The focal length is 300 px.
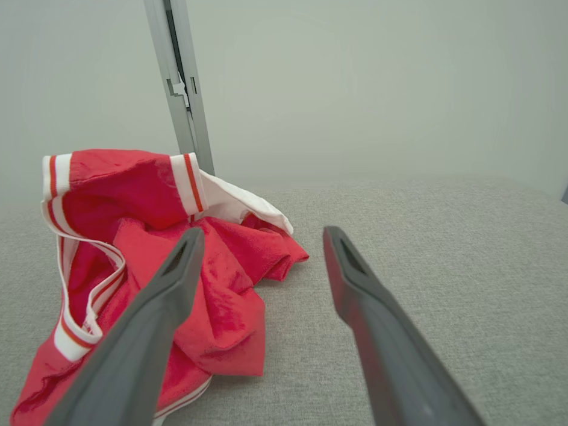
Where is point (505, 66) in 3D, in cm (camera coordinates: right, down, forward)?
(47.0, -31.1, 66.5)

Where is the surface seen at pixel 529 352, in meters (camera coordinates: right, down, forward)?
(0.166, 0.094, 0.213)

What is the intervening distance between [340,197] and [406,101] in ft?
1.357

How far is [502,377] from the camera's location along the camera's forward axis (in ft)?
0.652

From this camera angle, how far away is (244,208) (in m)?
0.259

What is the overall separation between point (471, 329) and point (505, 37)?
0.680 meters

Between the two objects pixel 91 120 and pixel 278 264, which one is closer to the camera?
pixel 278 264

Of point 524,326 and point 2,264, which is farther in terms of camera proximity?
point 2,264

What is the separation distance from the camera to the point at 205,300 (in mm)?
178

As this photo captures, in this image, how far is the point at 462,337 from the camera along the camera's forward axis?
0.731 ft

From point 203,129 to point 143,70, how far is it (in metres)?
0.179

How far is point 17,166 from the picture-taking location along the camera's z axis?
699mm

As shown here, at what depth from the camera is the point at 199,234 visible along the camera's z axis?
0.324ft

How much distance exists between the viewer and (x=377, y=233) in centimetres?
32.7

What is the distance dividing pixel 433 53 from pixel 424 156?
228mm

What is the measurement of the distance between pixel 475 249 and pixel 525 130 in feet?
2.027

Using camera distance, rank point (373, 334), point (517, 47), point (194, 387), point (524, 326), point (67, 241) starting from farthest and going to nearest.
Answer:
1. point (517, 47)
2. point (524, 326)
3. point (67, 241)
4. point (194, 387)
5. point (373, 334)

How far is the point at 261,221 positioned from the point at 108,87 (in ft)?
1.948

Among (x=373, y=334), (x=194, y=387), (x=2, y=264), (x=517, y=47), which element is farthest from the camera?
(x=517, y=47)

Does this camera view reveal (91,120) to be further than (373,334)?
Yes

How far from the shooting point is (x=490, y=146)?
754 mm

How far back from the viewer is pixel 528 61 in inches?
26.07

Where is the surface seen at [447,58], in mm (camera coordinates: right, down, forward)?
(341, -323, 650)
